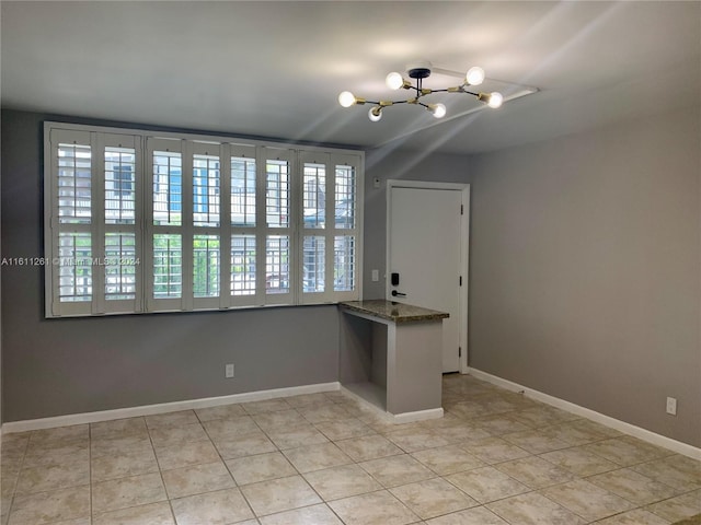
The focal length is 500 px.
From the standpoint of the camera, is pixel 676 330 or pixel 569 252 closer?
pixel 676 330

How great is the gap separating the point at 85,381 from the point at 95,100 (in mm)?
2156

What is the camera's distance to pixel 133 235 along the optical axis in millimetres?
4020

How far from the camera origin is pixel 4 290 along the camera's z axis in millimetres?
3693

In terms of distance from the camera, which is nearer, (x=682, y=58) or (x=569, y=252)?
(x=682, y=58)

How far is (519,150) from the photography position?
15.7ft

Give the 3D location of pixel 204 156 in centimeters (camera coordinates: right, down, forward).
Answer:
(-125, -90, 426)

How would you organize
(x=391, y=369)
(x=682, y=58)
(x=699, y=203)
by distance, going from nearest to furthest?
(x=682, y=58)
(x=699, y=203)
(x=391, y=369)

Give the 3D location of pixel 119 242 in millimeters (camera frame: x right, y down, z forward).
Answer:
(-1835, -161, 3979)

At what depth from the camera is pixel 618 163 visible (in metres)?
3.86

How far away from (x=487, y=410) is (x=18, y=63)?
412 centimetres

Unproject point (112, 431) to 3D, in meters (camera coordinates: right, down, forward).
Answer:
(-1.81, 1.28, 3.79)

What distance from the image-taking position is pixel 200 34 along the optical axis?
227cm

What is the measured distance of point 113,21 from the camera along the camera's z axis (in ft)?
7.07

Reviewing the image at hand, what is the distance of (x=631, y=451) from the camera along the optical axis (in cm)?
348

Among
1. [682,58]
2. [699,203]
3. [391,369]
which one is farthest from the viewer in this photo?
[391,369]

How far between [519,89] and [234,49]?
1696 millimetres

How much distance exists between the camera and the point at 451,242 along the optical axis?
5.42 metres

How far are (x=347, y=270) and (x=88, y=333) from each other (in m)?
2.31

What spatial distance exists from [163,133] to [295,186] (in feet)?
3.94

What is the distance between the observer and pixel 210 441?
362 centimetres

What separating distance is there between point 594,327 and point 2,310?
4.57m
